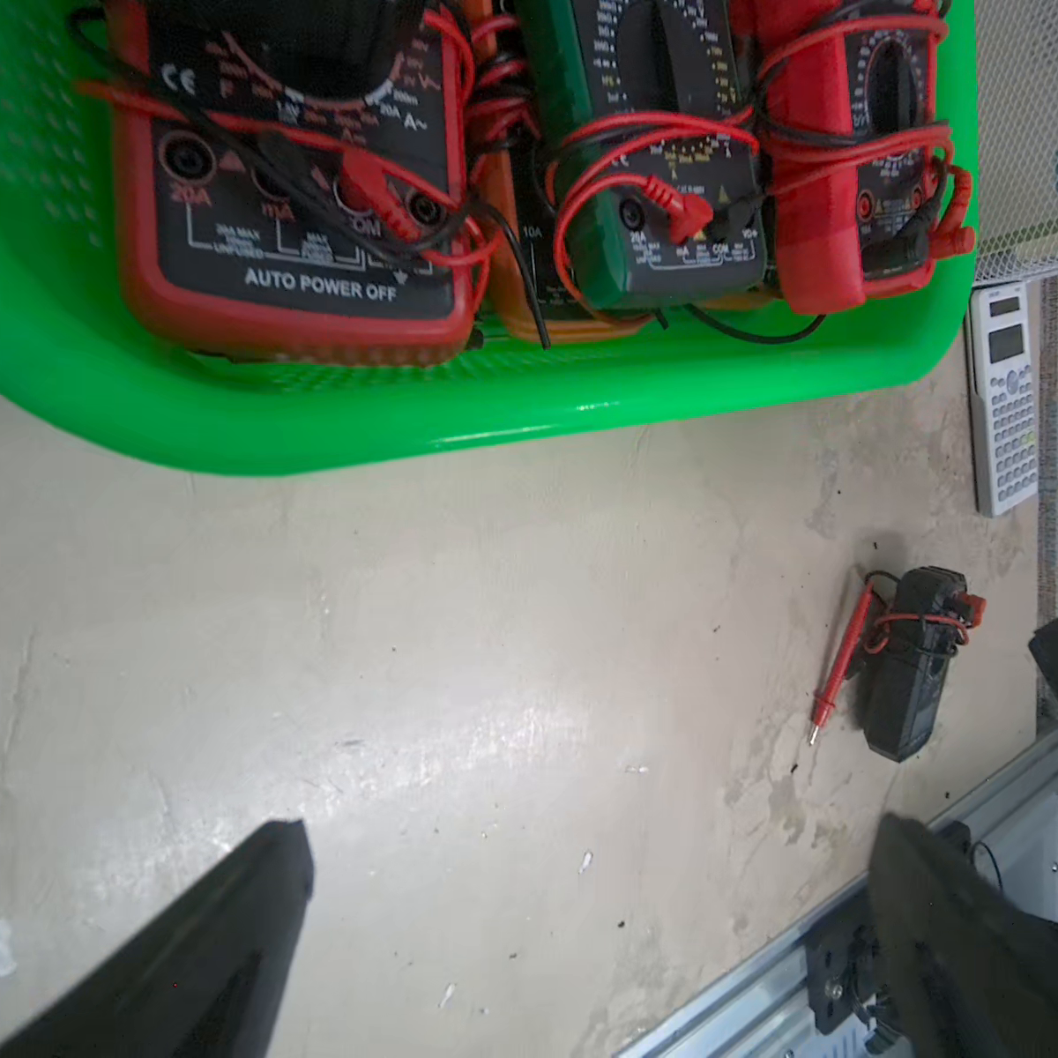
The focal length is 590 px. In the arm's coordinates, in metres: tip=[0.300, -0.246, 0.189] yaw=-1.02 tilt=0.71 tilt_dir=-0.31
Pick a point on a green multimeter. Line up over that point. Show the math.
Green multimeter: pixel (618, 56)
Going straight down, the gripper lands at: (360, 638)
Error right in the picture ≈ 0.060 m
Error up in the picture ≈ 0.182 m
Picture right, in the arm's axes = (cos(yaw), sin(yaw)) = (cos(-1.02), sin(-1.02)) = (0.523, -0.852)
Picture up, in the arm's axes = (-sin(yaw), cos(yaw)) = (0.852, 0.523)
Move = error right · picture right + error up · picture up = 0.060 · (0.523, -0.852) + 0.182 · (0.852, 0.523) = (0.186, 0.044) m
Goal = tip + move = (0.300, -0.246) + (0.186, 0.044) = (0.486, -0.202) m
Distance to move = √(0.186² + 0.044²) = 0.191 m
Lined up before moving (within 0.02 m)? 0.191 ≥ 0.02, so no
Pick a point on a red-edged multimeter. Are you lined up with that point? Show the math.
Red-edged multimeter: pixel (871, 218)
Going straight down, the gripper lands at: (360, 638)
Error right in the picture ≈ 0.168 m
Error up in the picture ≈ 0.154 m
Picture right, in the arm's axes = (cos(yaw), sin(yaw)) = (cos(-1.02), sin(-1.02)) = (0.523, -0.852)
Picture up, in the arm's axes = (-sin(yaw), cos(yaw)) = (0.852, 0.523)
Move = error right · picture right + error up · picture up = 0.168 · (0.523, -0.852) + 0.154 · (0.852, 0.523) = (0.219, -0.063) m
Goal = tip + move = (0.300, -0.246) + (0.219, -0.063) = (0.519, -0.309) m
Distance to move = √(0.219² + (-0.063)²) = 0.228 m
Lined up (within 0.02 m)? 0.228 ≥ 0.02, so no
